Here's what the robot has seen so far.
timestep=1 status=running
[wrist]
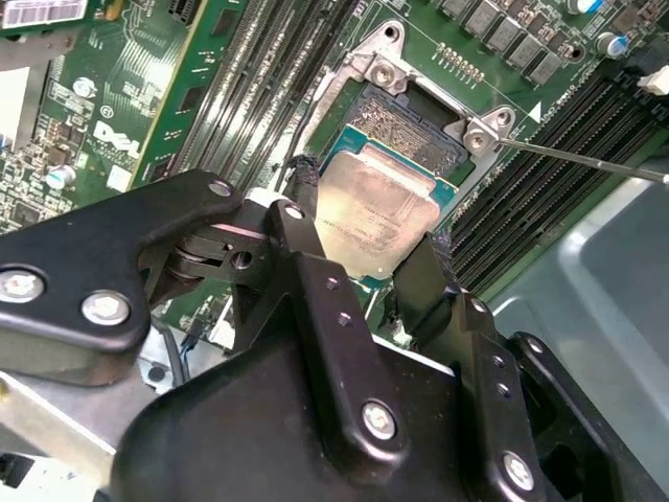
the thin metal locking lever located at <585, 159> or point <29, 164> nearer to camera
thin metal locking lever located at <585, 159>

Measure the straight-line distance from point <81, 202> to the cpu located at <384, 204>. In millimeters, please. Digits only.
148

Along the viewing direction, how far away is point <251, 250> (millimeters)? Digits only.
104

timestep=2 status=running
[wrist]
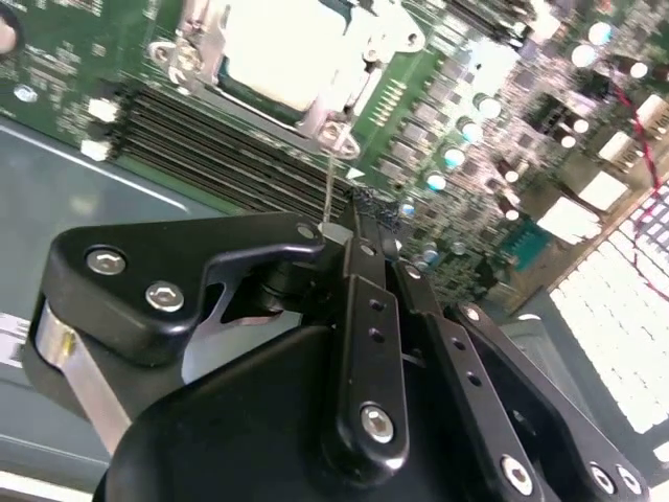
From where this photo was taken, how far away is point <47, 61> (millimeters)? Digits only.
183

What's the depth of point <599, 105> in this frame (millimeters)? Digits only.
187

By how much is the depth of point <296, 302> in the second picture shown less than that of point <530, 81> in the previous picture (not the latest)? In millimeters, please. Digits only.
45

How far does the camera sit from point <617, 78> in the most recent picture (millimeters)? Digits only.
178

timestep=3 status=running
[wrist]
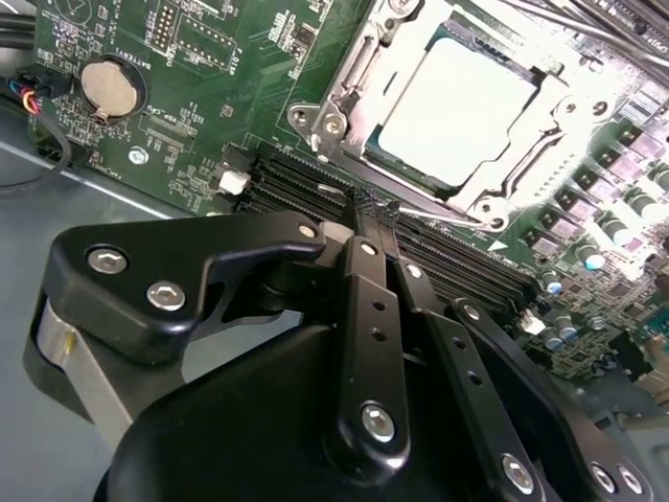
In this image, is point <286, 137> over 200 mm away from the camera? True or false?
false

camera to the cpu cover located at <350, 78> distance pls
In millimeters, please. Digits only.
142

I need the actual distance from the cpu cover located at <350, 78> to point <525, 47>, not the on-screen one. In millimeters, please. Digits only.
59

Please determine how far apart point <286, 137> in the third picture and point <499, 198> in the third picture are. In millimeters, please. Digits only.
87

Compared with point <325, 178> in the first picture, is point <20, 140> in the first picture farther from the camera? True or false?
true

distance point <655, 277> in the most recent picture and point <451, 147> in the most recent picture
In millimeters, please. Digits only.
123

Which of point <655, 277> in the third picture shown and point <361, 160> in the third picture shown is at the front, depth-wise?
point <361, 160> in the third picture shown

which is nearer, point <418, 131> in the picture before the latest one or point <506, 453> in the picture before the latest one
point <506, 453> in the picture before the latest one

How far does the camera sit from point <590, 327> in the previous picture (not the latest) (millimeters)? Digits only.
176

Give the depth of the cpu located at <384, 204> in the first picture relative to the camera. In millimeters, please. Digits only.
142

